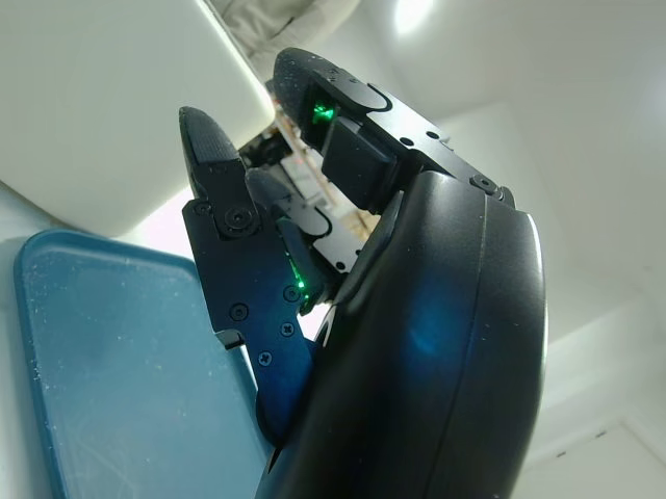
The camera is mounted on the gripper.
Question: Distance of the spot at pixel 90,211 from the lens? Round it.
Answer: I'd say 22 cm.

